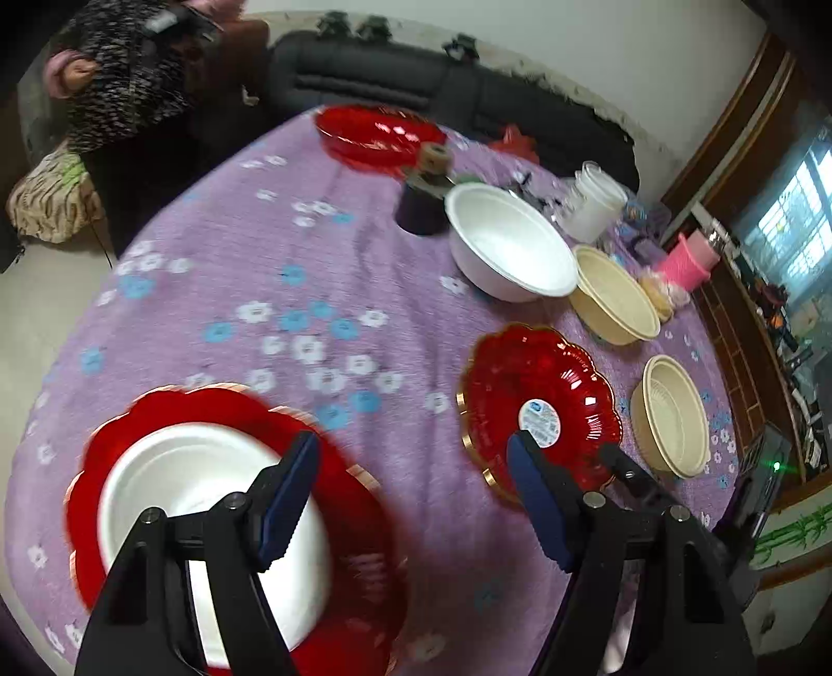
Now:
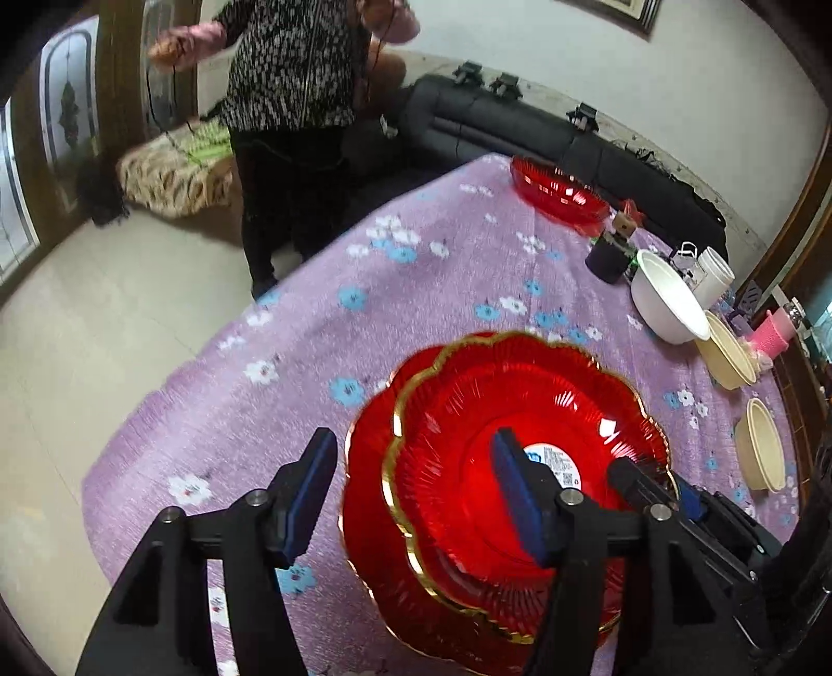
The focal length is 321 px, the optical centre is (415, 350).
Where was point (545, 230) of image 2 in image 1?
[343, 187]
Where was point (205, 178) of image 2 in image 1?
[77, 196]
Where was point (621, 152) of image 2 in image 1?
[506, 78]
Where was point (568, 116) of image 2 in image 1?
[444, 48]
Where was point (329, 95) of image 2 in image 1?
[155, 92]
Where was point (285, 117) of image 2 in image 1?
[118, 127]
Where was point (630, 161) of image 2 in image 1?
[517, 87]
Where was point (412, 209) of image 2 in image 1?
[170, 221]
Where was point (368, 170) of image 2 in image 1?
[226, 147]
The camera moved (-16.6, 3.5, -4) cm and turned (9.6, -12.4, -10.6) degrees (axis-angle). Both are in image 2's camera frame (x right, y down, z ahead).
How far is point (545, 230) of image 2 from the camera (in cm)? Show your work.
Match in image 1: (343, 187)
Lens distortion: too large to triangulate
Estimated depth ≈ 41.9 cm
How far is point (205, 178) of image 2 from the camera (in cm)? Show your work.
Match in image 1: (77, 196)
Lens distortion: too large to triangulate
Estimated depth ≈ 105.3 cm
